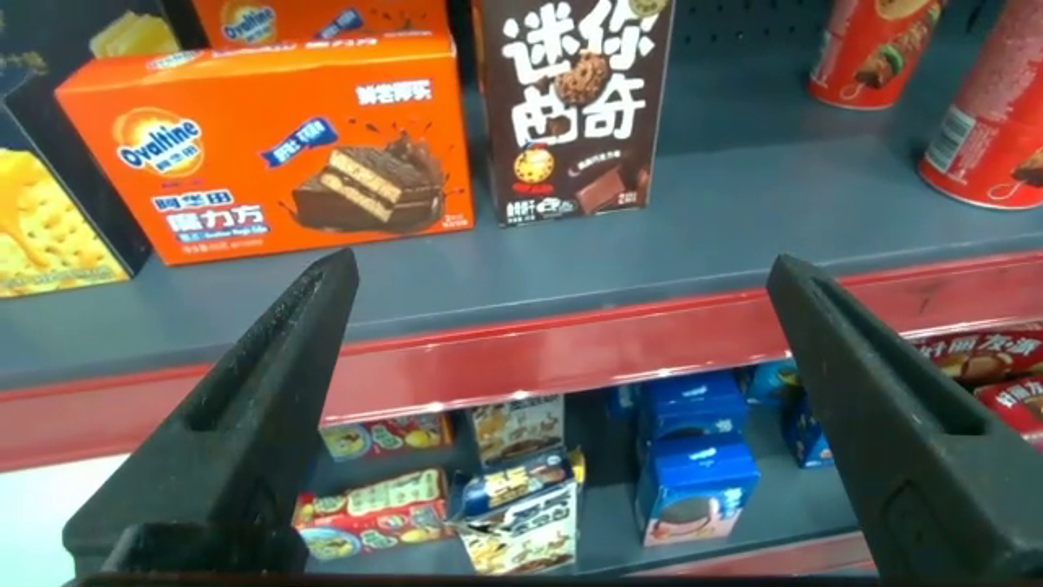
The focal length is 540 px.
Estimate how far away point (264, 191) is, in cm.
29.0
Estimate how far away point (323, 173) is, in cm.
28.6
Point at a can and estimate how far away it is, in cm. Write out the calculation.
Location: (877, 30)
Edge pixels: (827, 31), (916, 62)
Size in pixels = √((916 − 827)² + (62 − 31)²) = 94 px
True size ≈ 6.7 cm
Distance from the camera = focal length × true size / size in pixels = 540 × 6.7 / 94 = 38.5 cm
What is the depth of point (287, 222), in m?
0.306
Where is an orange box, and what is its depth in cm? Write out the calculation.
Location: (281, 147)
Edge pixels: (101, 166), (463, 127)
Size in pixels = √((463 − 101)² + (166 − 127)²) = 364 px
True size ≈ 18.5 cm
Distance from the camera = focal length × true size / size in pixels = 540 × 18.5 / 364 = 27.4 cm
